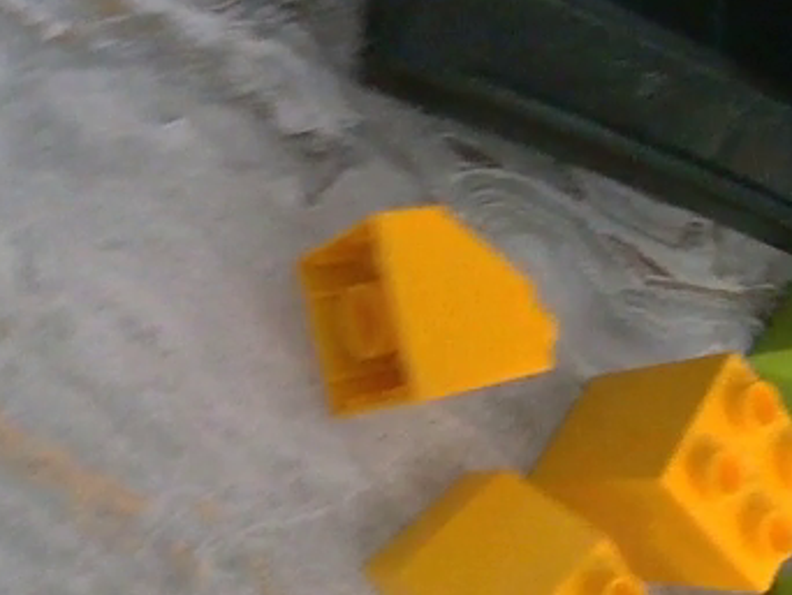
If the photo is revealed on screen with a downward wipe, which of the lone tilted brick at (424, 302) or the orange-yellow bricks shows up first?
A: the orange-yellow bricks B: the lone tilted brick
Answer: B
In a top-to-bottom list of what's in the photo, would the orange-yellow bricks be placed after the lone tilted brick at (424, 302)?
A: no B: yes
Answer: B
